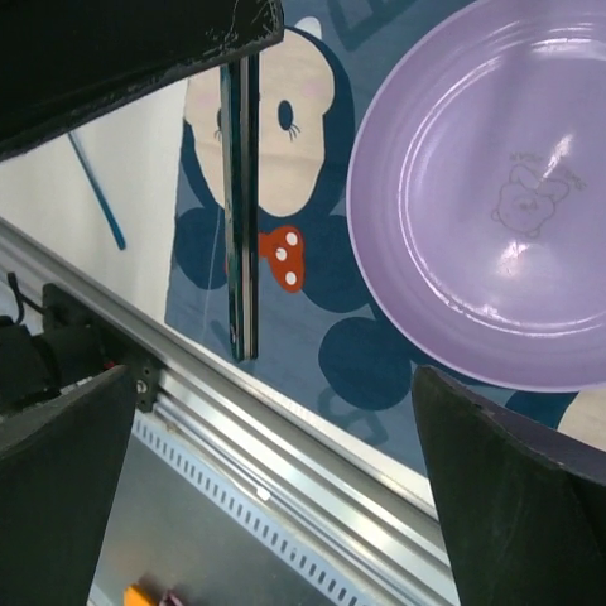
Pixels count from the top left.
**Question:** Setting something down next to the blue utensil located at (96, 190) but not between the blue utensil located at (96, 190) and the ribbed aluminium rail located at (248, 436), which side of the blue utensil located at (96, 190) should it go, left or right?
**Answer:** left

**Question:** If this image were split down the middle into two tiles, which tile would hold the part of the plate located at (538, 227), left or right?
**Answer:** right

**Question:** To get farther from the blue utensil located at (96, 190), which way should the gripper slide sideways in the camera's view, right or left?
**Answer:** right

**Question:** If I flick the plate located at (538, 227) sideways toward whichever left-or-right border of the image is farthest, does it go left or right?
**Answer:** left

